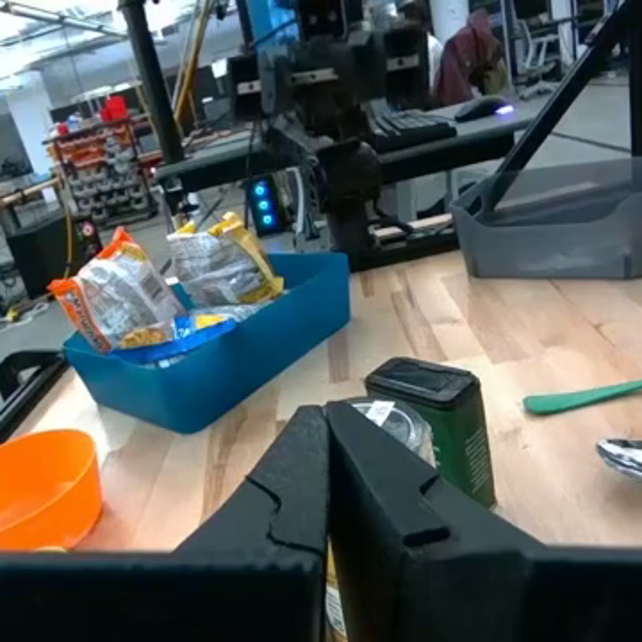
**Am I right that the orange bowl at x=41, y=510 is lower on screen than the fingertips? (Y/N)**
Y

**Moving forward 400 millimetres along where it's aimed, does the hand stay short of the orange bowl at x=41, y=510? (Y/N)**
N

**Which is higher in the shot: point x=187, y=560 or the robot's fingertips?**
the robot's fingertips

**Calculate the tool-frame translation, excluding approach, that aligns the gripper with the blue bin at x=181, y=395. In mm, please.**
left 81 millimetres, down 155 millimetres

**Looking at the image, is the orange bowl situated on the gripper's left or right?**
left

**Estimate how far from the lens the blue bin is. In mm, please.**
466 millimetres

